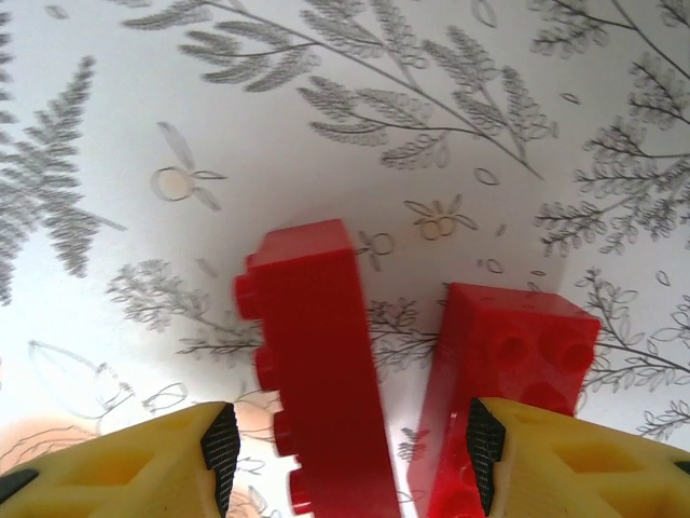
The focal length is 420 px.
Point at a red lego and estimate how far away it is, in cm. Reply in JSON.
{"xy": [298, 285], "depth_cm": 8.1}
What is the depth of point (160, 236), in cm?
10.1
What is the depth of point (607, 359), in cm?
12.2
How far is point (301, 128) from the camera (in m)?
0.097
